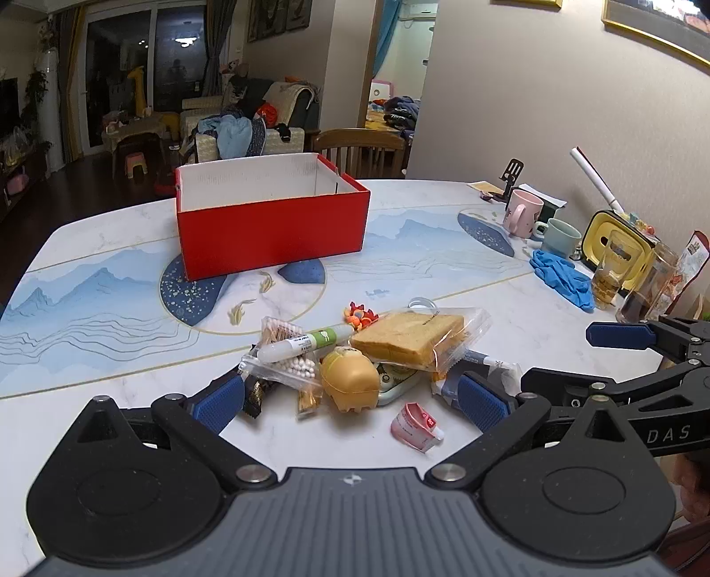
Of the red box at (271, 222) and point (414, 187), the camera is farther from point (414, 187).
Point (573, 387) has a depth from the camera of 136 mm.
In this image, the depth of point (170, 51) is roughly 3083 mm.
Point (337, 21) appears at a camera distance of 1611 mm.
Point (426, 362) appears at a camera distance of 285 mm.
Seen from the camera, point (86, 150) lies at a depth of 3218 mm.
